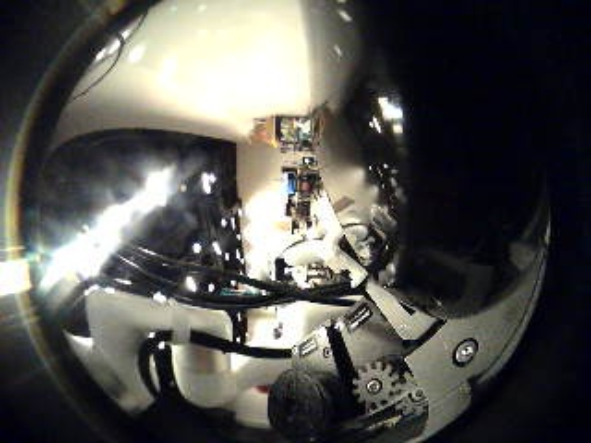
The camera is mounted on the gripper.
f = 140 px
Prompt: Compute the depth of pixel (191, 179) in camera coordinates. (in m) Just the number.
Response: 3.30

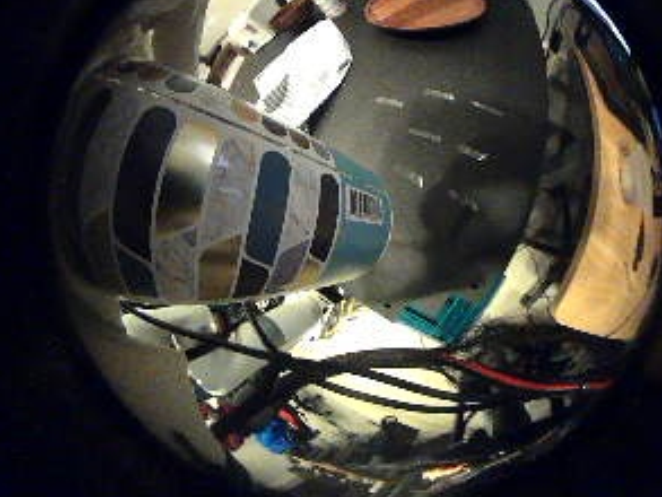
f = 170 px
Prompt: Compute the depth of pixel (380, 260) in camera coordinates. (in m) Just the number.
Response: 0.25

